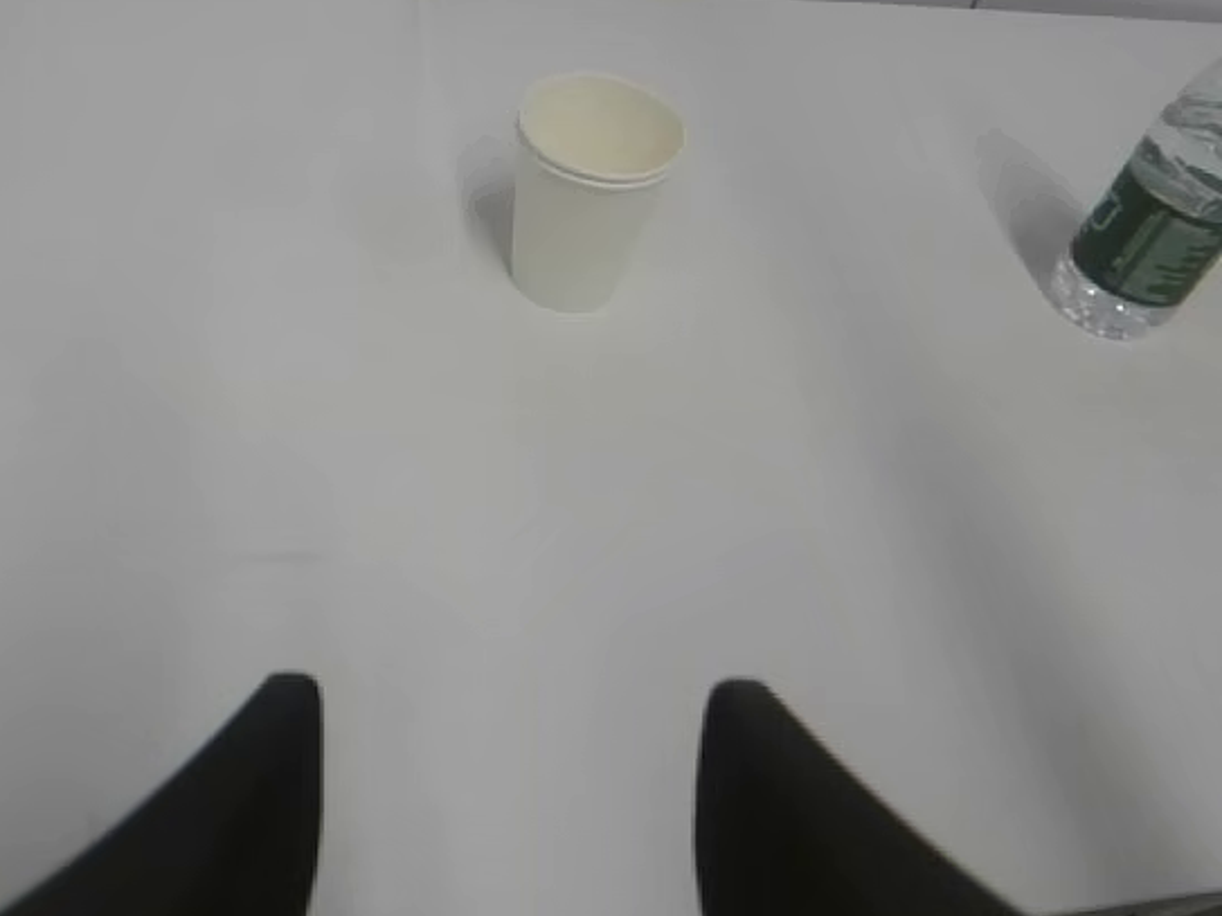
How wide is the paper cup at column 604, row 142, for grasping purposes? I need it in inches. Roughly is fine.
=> About 2 in
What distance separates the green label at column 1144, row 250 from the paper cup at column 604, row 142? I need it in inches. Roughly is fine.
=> About 10 in
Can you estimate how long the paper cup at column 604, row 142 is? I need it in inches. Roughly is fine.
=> About 4 in
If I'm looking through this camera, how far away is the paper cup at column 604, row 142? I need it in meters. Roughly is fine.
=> About 0.48 m
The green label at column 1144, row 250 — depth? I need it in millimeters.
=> About 503 mm
